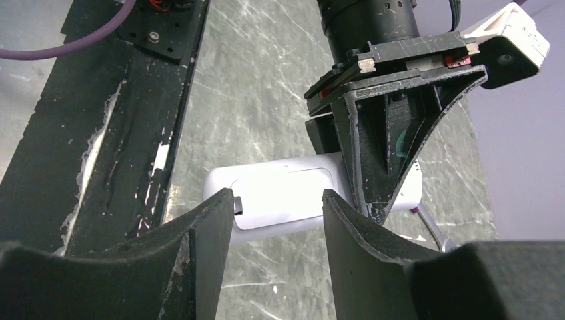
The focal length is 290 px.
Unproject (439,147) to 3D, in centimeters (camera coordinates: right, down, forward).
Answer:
(33.0, -2.5, 62.6)

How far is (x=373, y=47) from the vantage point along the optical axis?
0.15 m

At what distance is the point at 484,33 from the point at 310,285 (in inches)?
12.05

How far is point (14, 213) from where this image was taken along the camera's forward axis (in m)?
0.23

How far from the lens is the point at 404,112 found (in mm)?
174

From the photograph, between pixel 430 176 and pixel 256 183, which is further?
pixel 430 176

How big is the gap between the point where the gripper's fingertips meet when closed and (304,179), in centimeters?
2.6

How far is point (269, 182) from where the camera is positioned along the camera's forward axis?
0.535 ft

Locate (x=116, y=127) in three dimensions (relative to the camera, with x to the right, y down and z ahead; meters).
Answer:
(-0.172, -0.032, 0.287)

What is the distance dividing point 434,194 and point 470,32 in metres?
0.43

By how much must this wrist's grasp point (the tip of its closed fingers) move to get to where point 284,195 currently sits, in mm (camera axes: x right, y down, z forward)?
(4, 2, 14)

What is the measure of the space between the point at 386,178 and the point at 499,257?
0.471 feet

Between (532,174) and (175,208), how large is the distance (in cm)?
73.2

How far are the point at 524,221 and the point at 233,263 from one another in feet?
2.12

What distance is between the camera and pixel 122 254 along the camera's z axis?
2.68 inches

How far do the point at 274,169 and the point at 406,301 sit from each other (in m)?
0.12

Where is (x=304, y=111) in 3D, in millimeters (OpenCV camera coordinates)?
(25, -71, 438)

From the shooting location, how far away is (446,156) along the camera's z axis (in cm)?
63.0

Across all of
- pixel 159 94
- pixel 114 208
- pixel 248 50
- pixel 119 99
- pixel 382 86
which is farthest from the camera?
pixel 248 50

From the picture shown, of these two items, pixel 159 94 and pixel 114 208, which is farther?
pixel 159 94

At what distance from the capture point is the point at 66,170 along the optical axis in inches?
9.92

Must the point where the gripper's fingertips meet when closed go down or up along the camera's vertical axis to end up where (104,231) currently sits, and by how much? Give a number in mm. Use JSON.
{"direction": "down", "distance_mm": 47}

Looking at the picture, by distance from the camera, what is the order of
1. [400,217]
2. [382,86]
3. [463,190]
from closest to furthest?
[382,86] < [400,217] < [463,190]

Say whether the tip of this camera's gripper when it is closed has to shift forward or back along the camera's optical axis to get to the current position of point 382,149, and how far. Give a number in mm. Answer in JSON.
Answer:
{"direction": "forward", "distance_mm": 20}

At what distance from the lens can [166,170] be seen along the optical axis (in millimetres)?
303

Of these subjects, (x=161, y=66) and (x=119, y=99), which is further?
(x=161, y=66)

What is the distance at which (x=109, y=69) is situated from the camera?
298 millimetres
